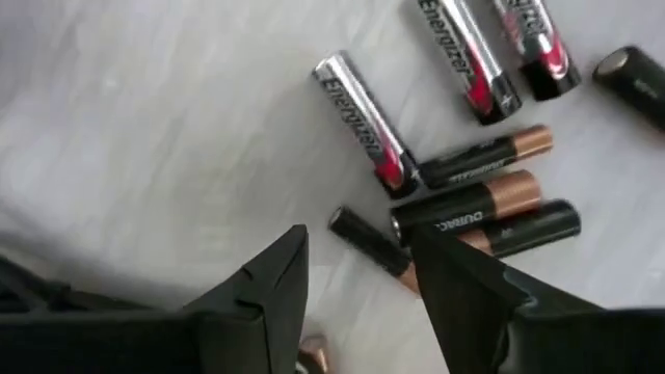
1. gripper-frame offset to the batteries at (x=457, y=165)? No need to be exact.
3 centimetres right; 2 centimetres up; 1 centimetre forward
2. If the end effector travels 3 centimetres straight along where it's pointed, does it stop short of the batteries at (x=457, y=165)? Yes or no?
no
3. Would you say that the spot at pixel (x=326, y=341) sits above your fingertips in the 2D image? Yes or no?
no
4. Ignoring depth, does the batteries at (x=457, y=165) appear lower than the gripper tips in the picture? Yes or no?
no
